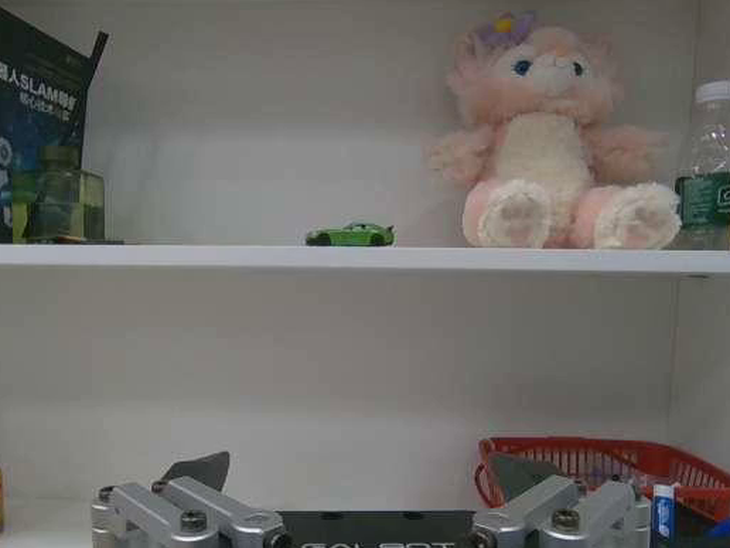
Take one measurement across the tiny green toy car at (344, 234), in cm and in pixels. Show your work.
Physical size ≈ 7.8 cm
Edges: (309, 234), (394, 234)
Size in pixels = 394 - 309 = 85 px
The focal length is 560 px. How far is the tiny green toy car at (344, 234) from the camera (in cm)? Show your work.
Distance = focal length * physical size / size in pixels = 560 * 7.8 / 85 = 51.4 cm
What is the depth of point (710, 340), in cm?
63.3
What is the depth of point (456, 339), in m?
0.73
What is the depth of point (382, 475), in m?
0.75
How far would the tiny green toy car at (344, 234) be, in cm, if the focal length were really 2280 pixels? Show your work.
Distance = focal length * physical size / size in pixels = 2280 * 7.8 / 85 = 209.2 cm
